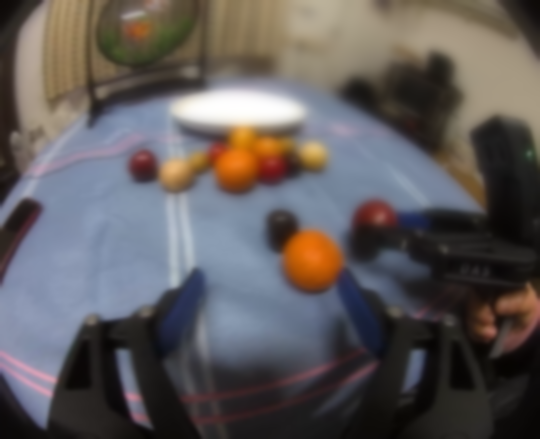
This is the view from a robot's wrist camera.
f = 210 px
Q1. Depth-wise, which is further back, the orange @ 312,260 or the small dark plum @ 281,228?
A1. small dark plum

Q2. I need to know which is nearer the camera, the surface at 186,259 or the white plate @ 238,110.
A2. surface at 186,259

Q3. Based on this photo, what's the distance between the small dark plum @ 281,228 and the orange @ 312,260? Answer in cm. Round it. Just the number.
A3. 4

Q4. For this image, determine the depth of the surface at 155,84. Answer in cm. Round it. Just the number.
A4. 44

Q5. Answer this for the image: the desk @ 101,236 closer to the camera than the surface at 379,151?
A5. Yes.

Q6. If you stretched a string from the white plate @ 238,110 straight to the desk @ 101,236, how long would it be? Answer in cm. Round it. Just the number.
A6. 36

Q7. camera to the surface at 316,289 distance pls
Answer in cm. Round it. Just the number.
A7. 13

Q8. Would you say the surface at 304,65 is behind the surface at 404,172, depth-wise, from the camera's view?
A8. Yes.

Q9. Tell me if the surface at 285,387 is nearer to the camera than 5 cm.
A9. No.

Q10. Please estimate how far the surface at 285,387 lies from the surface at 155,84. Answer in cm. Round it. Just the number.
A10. 68

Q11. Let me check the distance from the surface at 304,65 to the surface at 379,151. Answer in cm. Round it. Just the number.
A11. 117

